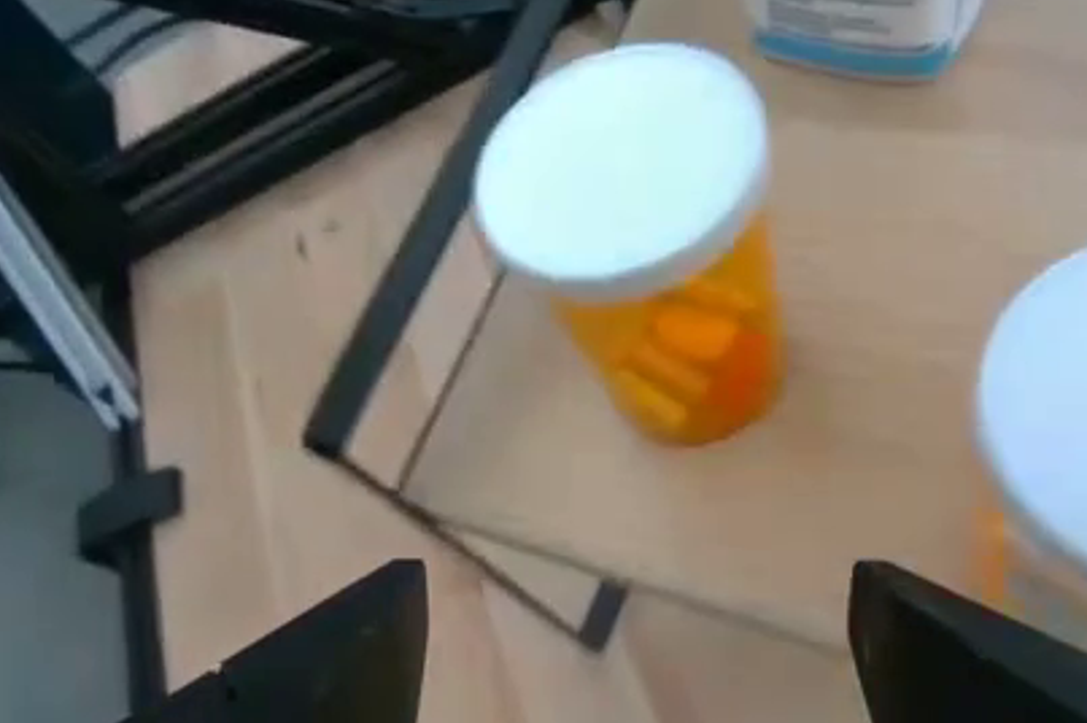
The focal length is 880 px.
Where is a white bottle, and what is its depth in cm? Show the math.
Position in the image: (861, 14)
Endpoints: (751, 16), (975, 16)
Apparent size = 975 - 751 = 224 px
Real size ~ 5.0 cm
Distance from the camera = focal length * real size / apparent size = 880 * 5.0 / 224 = 19.6 cm
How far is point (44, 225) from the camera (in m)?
0.461
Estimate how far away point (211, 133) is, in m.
0.513
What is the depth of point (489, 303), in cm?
21.2
